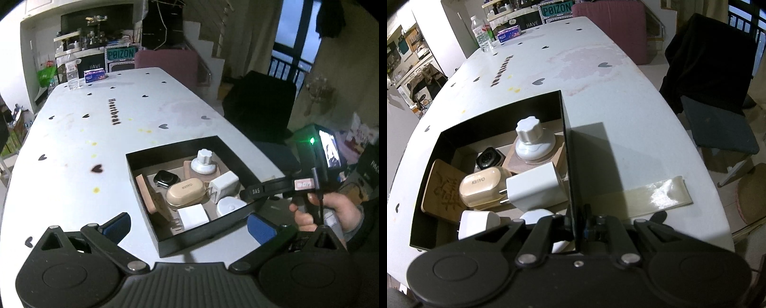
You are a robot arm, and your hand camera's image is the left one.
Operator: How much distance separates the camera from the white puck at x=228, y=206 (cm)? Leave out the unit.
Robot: 30.1
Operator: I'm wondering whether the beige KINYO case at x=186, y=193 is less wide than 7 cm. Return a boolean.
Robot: True
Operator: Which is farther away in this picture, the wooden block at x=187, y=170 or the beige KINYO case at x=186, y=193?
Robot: wooden block
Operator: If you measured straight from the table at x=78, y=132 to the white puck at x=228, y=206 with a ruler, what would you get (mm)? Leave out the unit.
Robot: 452
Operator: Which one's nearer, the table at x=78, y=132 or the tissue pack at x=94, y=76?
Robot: table
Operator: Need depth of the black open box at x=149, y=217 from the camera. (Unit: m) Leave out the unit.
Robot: 0.235
